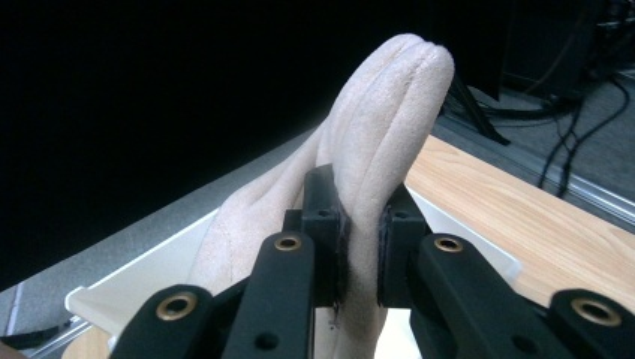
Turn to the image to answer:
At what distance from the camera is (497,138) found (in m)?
1.328

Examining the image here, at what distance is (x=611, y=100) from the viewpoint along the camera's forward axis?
4.412 feet

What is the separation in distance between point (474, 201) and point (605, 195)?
37.96 inches

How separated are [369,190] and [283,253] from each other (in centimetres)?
2.9

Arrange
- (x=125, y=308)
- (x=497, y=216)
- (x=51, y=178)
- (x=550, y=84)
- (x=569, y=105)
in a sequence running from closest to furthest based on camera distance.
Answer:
(x=125, y=308) < (x=497, y=216) < (x=51, y=178) < (x=550, y=84) < (x=569, y=105)

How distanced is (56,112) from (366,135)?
0.601 meters

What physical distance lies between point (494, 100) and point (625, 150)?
48.3 centimetres

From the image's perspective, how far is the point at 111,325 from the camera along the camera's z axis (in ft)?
0.991

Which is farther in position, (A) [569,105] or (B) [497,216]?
(A) [569,105]

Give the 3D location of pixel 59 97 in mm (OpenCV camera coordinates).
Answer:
(-399, -126, 499)

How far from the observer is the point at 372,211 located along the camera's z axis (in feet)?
0.278

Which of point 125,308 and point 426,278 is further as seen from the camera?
point 125,308

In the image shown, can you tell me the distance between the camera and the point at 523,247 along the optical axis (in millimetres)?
363

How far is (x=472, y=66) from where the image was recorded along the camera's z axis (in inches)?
54.22

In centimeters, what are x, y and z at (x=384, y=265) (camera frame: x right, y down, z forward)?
(1.7, 2.2, 8.1)

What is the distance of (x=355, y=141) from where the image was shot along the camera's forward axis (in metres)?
0.085

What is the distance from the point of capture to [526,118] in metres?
1.381

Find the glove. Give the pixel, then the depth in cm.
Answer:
(390, 112), 8.1 cm
